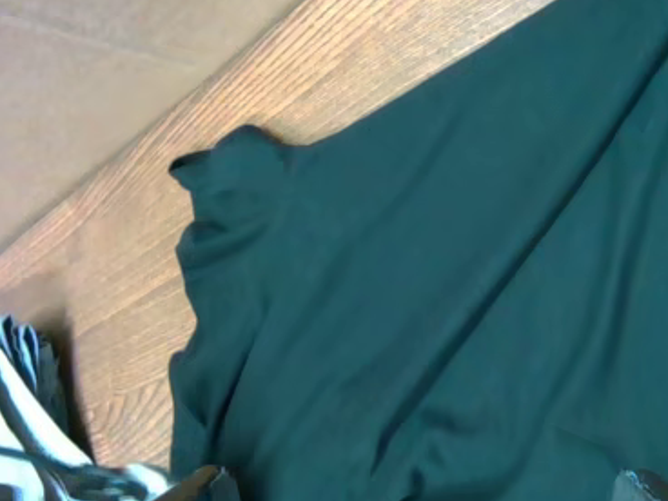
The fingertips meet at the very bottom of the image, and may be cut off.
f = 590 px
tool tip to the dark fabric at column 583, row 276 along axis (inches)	10.3
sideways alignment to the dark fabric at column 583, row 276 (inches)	right by 3.8
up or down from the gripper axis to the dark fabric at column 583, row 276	down
